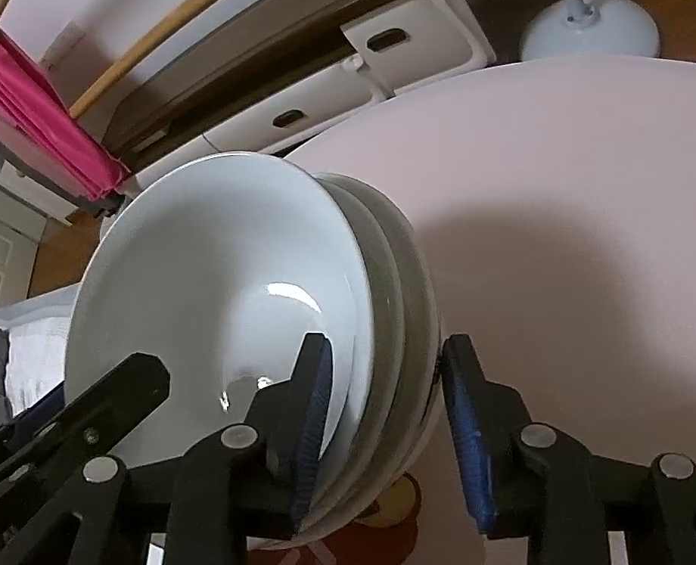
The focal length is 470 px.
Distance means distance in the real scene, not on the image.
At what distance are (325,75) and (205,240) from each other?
41.65 inches

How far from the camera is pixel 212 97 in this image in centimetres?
123.0

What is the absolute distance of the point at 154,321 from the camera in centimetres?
17.4

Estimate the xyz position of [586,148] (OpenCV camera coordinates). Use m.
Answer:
(0.098, -0.053, 0.169)

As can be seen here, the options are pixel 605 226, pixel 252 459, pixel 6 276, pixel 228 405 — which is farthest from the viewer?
pixel 6 276

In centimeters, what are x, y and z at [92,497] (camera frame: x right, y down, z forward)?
(-4.4, 3.8, 6.5)

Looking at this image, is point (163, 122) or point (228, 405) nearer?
point (228, 405)

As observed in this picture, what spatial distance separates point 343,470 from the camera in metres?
0.104

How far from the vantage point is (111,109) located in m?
1.648

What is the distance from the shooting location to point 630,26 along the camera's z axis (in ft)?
2.786

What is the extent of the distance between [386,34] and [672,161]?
97.9cm

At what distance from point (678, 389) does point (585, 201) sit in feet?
0.266

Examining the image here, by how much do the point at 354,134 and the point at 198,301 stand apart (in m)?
0.144

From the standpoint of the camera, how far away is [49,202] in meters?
2.582

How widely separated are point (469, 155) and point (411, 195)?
3.5 centimetres

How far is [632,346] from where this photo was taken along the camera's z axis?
5.38 inches

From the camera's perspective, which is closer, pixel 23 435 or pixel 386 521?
pixel 23 435

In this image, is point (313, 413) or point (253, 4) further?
point (253, 4)

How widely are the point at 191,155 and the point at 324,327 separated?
4.715 feet

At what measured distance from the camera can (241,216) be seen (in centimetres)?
16.2

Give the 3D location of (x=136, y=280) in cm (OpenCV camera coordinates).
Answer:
(-8.2, 0.1, 16.9)

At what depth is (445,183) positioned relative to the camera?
8.34 inches

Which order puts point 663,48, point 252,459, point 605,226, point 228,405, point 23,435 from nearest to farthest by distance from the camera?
1. point 252,459
2. point 23,435
3. point 605,226
4. point 228,405
5. point 663,48
